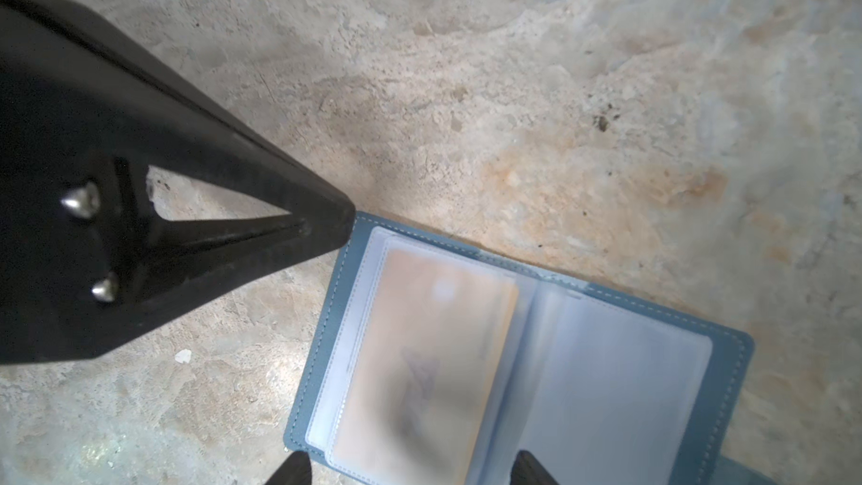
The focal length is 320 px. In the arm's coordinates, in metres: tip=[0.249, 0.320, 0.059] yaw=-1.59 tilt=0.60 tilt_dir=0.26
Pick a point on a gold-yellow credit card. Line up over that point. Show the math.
Gold-yellow credit card: pixel (428, 370)
Where the gripper would land: (418, 429)
Gap right in the image ≈ 0.005 m
Gap up in the image ≈ 0.022 m
Image right, in the arm's axes = (cos(yaw), sin(yaw)) = (cos(-1.59), sin(-1.59)) = (-0.019, -1.000)
Image up, in the arm's axes = (-sin(yaw), cos(yaw)) = (1.000, -0.019)
Move = gap right × image right + gap up × image up = 0.005 × (-0.019, -1.000) + 0.022 × (1.000, -0.019) = (0.022, -0.005) m
Goal = tip + move = (0.249, 0.320) + (0.022, -0.005) = (0.271, 0.315) m
Distance to move = √(0.022² + (-0.005)²) = 0.023 m
Lined up already (within 0.02 m)? 0.023 ≥ 0.02, so no
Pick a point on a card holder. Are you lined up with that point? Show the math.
Card holder: pixel (703, 375)
Where the gripper would land: (418, 429)
Gap right in the image ≈ 0.106 m
Gap up in the image ≈ 0.022 m
Image right, in the arm's axes = (cos(yaw), sin(yaw)) = (cos(-1.59), sin(-1.59)) = (-0.019, -1.000)
Image up, in the arm's axes = (-sin(yaw), cos(yaw)) = (1.000, -0.019)
Move = gap right × image right + gap up × image up = 0.106 × (-0.019, -1.000) + 0.022 × (1.000, -0.019) = (0.020, -0.106) m
Goal = tip + move = (0.249, 0.320) + (0.020, -0.106) = (0.269, 0.214) m
Distance to move = √(0.020² + (-0.106)²) = 0.108 m
Lined up (within 0.02 m)? 0.108 ≥ 0.02, so no
